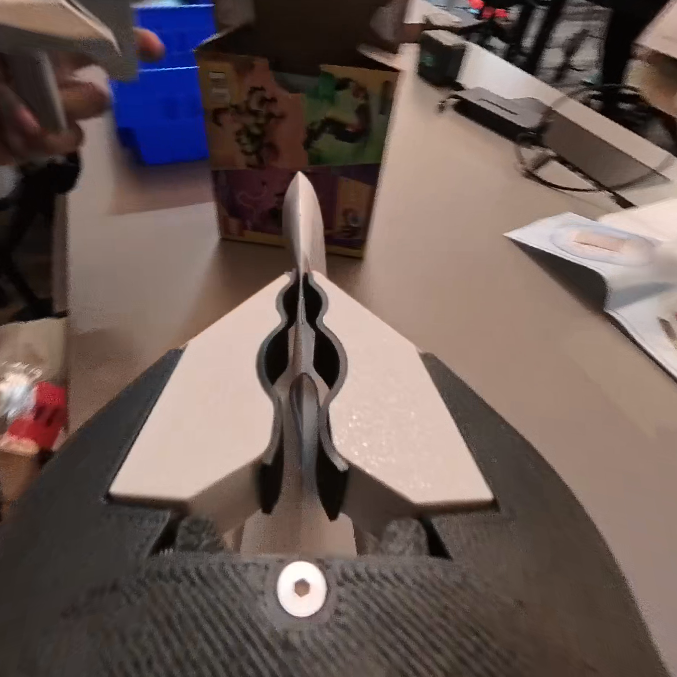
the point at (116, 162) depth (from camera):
42 cm
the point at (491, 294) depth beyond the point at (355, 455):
30 cm
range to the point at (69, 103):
21 cm
